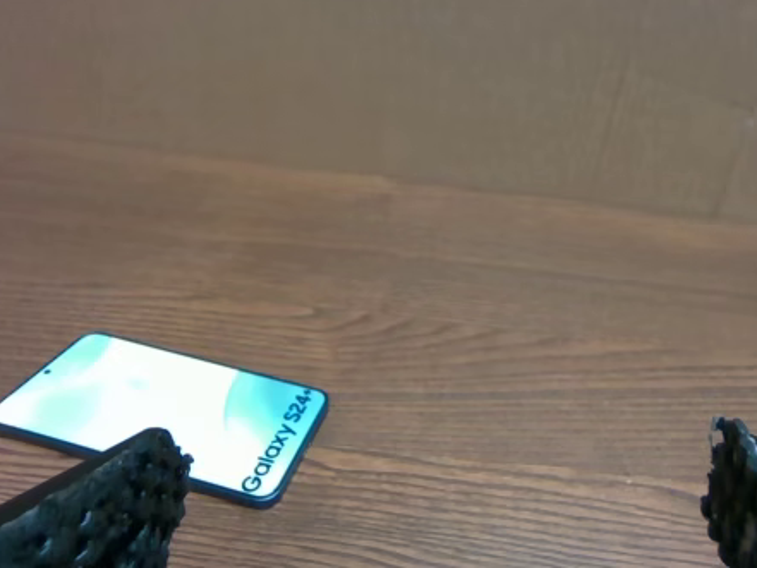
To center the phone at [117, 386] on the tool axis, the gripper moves 18.3cm left and 12.3cm down.
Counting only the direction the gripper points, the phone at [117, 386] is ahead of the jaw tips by 17.0cm.
